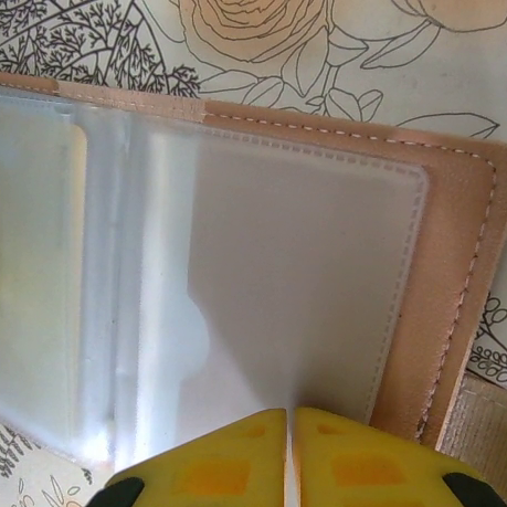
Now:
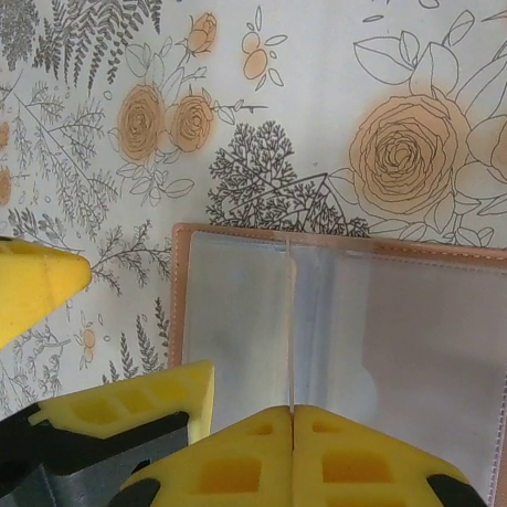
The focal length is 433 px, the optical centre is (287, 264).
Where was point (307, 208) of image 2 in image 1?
[110, 46]
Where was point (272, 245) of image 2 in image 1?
[51, 103]
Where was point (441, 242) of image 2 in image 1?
[303, 111]
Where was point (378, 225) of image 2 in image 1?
[213, 80]
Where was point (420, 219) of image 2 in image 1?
[275, 71]
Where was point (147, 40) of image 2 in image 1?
out of view
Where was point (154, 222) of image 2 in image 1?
out of view
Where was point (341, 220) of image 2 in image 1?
[160, 69]
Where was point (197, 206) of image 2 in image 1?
out of view
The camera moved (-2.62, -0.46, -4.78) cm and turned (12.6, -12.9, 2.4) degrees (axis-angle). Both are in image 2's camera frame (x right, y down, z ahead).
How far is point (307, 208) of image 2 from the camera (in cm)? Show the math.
In image 1: (110, 46)
Lens distortion: small
With the camera's turn undone = (110, 46) rotated by (-12.6, 12.9, -2.4) degrees = (219, 169)
Disparity in x = 219 − 307 = -88 px
Pixels from centre = 219 − 287 = -68 px
Depth = (focal length × move right − pixels from centre × move ahead) / disparity = (433 × (-2.62) − (-68) × (-4.78)) / (-88) = (-1134.46 − 325.04) / (-88) = -1459.5 / (-88) = 16.6 cm
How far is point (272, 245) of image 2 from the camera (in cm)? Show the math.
In image 1: (51, 103)
Lens distortion: small
With the camera's turn undone = (51, 103) rotated by (-12.6, 12.9, -2.4) degrees = (170, 221)
Disparity in x = 170 − 272 = -102 px
Pixels from centre = 170 − 287 = -117 px
Depth = (focal length × move right − pixels from centre × move ahead) / disparity = (433 × (-2.62) − (-117) × (-4.78)) / (-102) = (-1134.46 − 559.26) / (-102) = -1693.72 / (-102) = 16.6 cm
